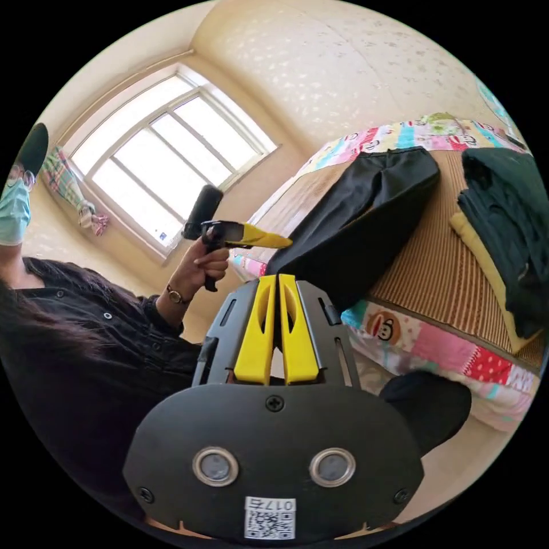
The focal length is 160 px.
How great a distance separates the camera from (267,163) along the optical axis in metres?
1.439

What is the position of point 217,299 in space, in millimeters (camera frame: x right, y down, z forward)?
(-567, 185, 1514)

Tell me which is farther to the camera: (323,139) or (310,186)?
(323,139)

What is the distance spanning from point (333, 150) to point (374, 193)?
39.83 inches

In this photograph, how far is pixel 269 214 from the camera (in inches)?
36.82

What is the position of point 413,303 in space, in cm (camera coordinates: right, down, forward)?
(23.4, 3.9, 21.0)

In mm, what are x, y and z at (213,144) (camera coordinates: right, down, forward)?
(-667, -1465, 1296)

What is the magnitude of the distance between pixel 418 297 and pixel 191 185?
1787 millimetres

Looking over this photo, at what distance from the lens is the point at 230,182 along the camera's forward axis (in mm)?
1378

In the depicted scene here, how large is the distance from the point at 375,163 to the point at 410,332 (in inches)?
26.92

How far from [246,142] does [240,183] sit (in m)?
0.628

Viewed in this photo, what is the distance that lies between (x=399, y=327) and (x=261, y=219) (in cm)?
93.3

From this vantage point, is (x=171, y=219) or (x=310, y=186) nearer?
(x=310, y=186)

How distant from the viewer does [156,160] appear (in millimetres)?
1055

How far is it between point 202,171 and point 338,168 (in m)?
1.323

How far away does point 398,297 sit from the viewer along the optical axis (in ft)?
0.778

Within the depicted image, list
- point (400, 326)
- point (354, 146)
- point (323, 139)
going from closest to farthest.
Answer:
point (400, 326) < point (354, 146) < point (323, 139)

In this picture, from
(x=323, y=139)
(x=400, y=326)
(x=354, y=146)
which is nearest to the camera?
(x=400, y=326)

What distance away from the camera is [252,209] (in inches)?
58.96

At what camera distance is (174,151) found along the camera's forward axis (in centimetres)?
109.6

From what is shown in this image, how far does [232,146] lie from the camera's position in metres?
1.385

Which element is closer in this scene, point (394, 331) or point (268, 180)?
point (394, 331)

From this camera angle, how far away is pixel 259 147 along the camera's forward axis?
1463mm
